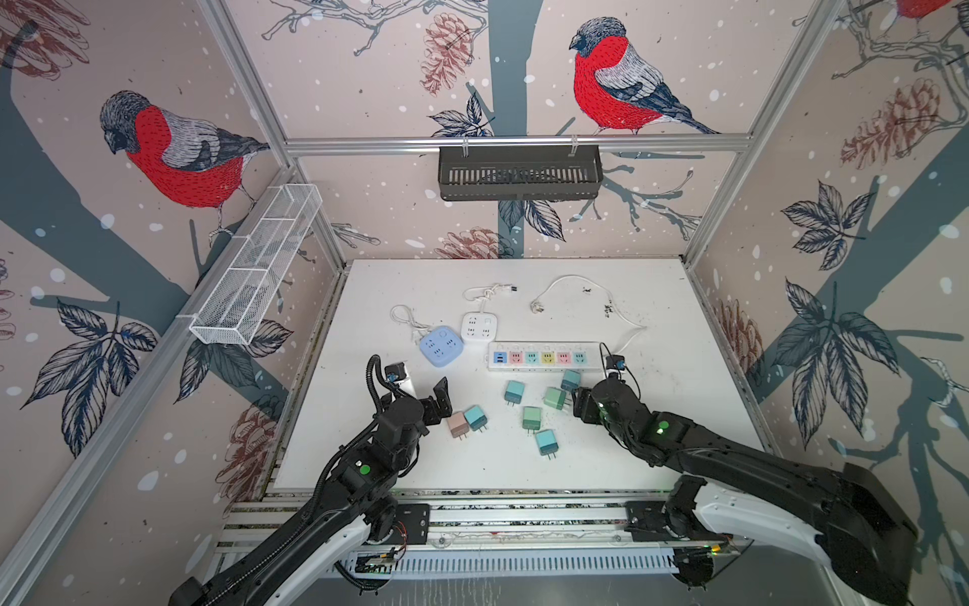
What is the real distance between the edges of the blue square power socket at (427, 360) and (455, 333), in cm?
10.4
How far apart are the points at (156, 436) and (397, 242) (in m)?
0.771
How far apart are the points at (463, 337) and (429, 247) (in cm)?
38.4
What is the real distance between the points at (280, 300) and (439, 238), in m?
0.500
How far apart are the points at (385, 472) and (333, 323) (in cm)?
61.9
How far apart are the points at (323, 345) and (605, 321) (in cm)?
81.7
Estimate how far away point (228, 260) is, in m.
0.738
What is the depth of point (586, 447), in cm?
84.3
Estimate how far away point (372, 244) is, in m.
1.230
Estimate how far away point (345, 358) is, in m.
1.010
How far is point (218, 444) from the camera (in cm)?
77.9
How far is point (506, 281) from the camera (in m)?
1.168
